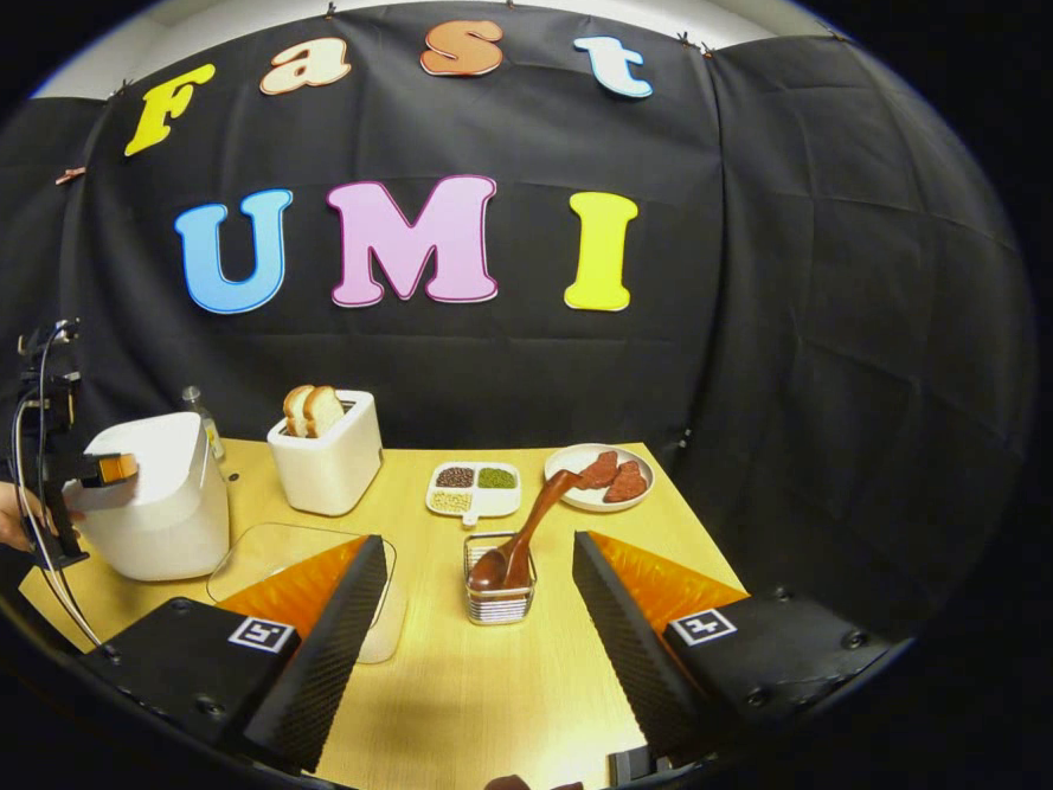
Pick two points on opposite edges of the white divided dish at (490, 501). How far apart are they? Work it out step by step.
True size ≈ 15.7 cm
Edge pixels: (425, 494), (520, 494)
Apparent size = 520 − 425 = 95 px
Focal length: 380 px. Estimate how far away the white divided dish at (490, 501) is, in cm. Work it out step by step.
Depth = focal length × true size / apparent size = 380 × 15.7 / 95 = 62.8 cm
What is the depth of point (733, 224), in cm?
69.7
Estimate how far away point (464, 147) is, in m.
0.675
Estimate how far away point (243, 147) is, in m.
0.609
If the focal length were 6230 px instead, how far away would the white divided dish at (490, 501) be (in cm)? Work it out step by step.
Depth = focal length × true size / apparent size = 6230 × 15.7 / 95 = 1029.6 cm
